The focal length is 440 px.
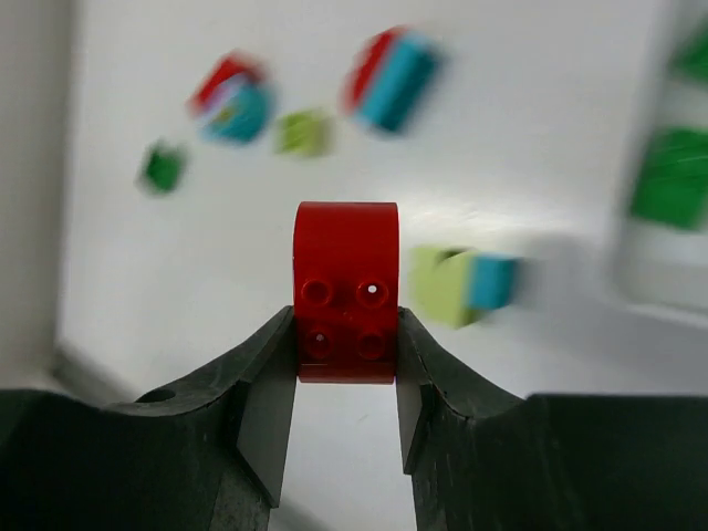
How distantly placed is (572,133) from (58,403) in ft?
0.915

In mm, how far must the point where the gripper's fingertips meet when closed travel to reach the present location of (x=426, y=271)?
136

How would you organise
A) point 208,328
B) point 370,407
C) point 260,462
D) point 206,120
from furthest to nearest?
point 208,328, point 206,120, point 370,407, point 260,462

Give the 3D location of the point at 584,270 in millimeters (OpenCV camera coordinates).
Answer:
(129, 5, 252)

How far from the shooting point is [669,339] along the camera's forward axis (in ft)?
0.753

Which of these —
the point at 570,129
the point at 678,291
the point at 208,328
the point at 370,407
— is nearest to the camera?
the point at 678,291

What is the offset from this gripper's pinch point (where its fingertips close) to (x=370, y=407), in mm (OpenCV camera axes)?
(11, 94, 190)

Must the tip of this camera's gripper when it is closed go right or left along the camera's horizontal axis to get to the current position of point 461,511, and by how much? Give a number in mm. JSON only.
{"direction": "right", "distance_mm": 20}

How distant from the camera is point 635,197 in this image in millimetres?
237

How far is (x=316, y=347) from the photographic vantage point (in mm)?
134

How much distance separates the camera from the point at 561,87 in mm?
258

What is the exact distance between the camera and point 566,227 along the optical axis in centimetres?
25.7

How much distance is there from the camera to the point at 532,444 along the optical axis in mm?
37

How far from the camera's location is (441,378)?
8.6 centimetres

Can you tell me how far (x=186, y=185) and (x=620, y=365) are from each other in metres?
0.431

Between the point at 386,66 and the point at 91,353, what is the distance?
1.878ft

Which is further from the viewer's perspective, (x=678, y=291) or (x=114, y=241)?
(x=114, y=241)

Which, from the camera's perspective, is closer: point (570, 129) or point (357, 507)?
point (570, 129)

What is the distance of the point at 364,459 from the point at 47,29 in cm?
72.9

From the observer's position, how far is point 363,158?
339 mm

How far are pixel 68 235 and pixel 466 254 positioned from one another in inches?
25.04

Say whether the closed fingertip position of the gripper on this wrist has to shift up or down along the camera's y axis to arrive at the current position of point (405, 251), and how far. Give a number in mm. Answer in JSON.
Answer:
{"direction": "up", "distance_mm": 27}

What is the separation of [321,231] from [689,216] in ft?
0.646

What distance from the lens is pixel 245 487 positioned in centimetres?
8.0

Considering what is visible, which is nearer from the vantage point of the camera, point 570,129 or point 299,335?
point 299,335

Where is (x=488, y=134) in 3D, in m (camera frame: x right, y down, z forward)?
(0.081, -0.084, 0.283)

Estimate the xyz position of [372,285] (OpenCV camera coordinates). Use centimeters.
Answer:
(0.2, 0.7, 12.9)
